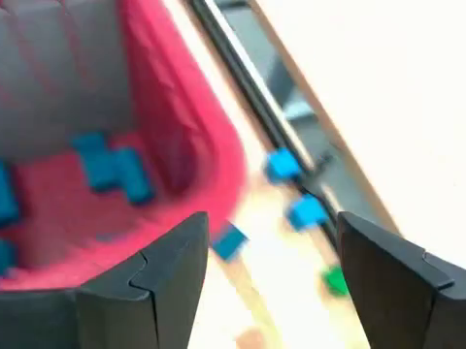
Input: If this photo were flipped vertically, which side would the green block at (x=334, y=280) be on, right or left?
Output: right
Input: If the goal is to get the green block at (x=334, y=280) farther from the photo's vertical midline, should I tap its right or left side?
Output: left
